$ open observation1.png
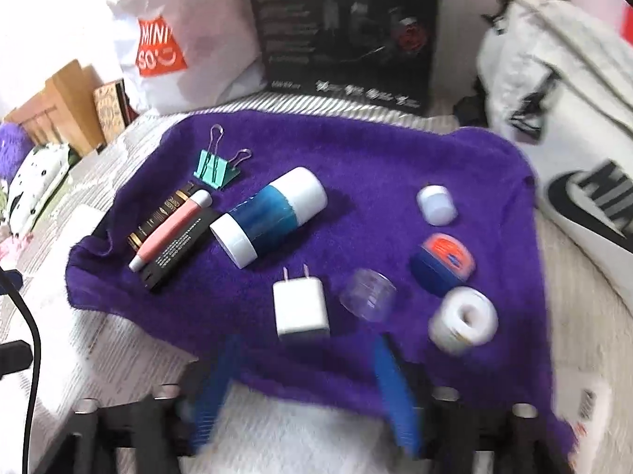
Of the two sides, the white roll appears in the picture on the right.
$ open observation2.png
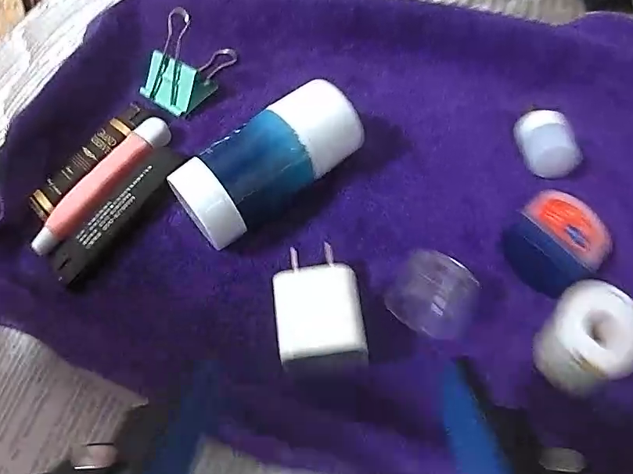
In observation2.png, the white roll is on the right.
